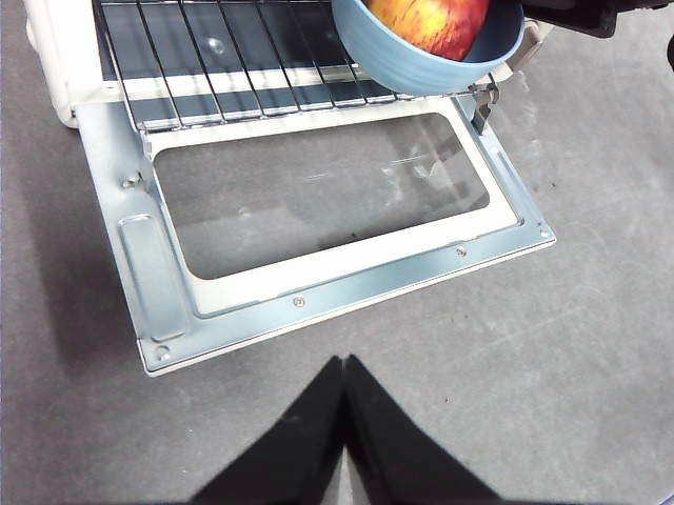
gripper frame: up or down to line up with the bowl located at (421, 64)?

up

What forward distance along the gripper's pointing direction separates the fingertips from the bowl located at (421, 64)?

18.0 centimetres

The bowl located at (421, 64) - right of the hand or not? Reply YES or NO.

YES

